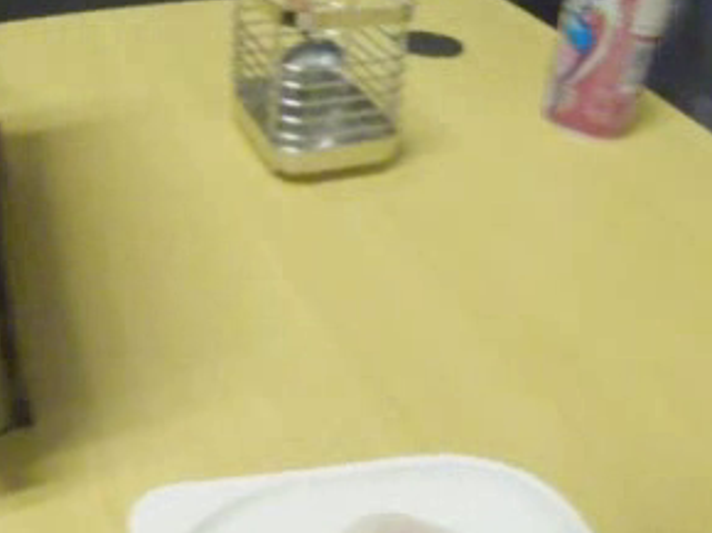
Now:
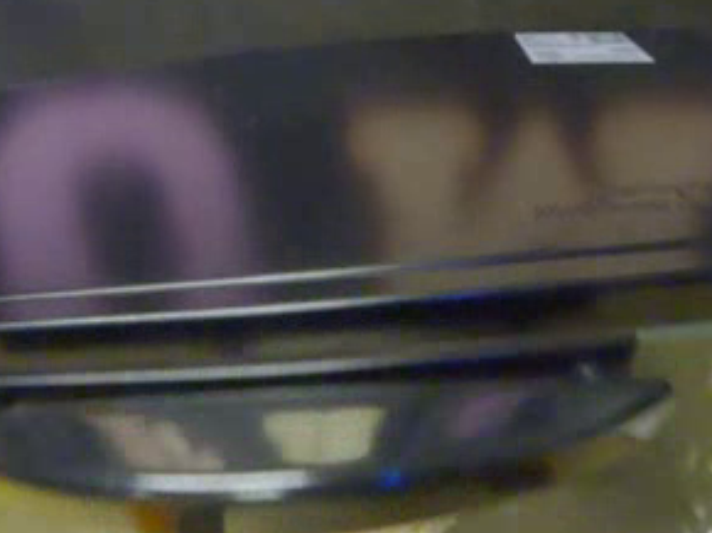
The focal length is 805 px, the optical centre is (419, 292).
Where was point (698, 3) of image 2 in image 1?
out of view
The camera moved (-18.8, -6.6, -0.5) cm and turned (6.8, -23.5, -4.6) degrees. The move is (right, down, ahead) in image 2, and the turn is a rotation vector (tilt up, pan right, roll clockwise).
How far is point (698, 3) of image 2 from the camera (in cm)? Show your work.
Match in image 1: out of view, so can't triangulate
Depth ≈ 59.5 cm
